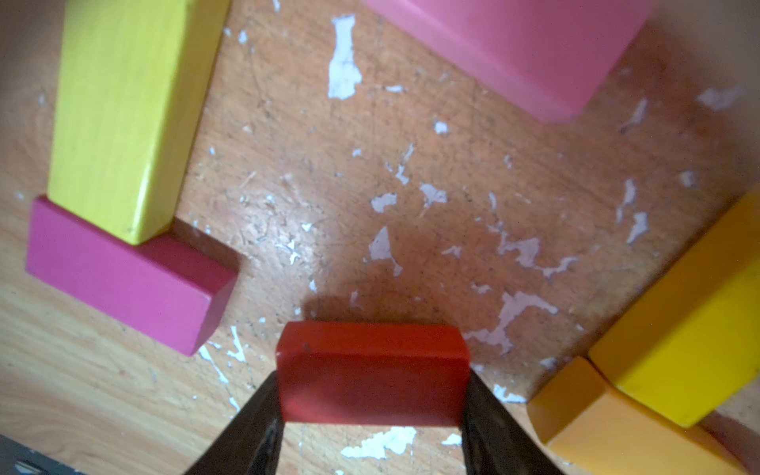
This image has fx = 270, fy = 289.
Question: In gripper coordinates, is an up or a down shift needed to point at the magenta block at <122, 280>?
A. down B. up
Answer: B.

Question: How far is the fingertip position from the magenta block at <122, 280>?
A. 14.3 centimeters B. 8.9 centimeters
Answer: B.

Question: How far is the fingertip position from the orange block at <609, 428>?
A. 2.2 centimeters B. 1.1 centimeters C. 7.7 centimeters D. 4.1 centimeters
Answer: C.

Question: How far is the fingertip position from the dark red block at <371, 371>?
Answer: 1.6 centimeters

